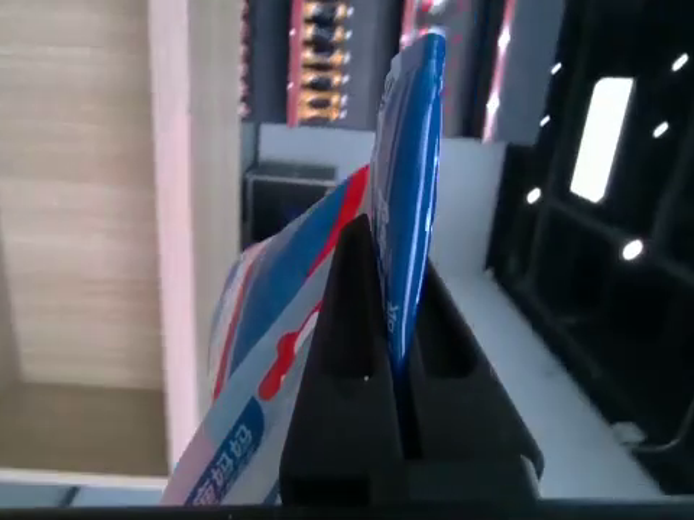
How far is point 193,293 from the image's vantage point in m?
0.319

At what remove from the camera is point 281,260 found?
0.482 feet

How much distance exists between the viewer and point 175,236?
31.1 centimetres

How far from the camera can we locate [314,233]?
14.0 centimetres

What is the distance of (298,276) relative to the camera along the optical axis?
0.445 feet

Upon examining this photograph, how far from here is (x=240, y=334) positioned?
148 millimetres
